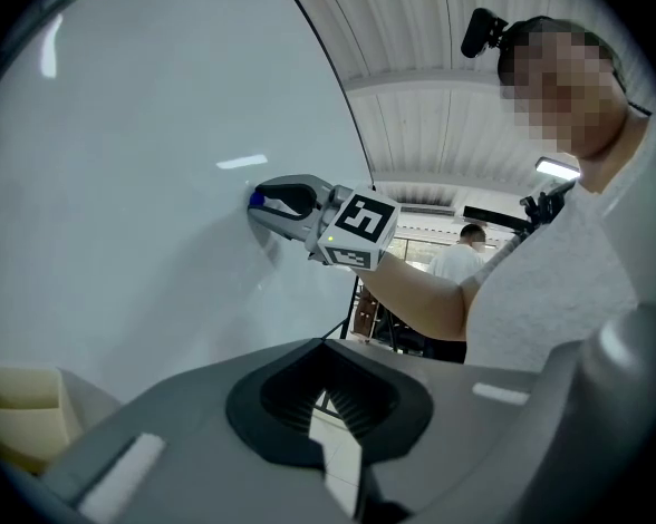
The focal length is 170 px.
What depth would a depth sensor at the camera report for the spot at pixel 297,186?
22.2 cm
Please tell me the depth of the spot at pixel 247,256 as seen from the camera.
25.4 cm
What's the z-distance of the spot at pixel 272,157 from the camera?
26.1 cm
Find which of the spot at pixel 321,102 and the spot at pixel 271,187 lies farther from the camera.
The spot at pixel 321,102
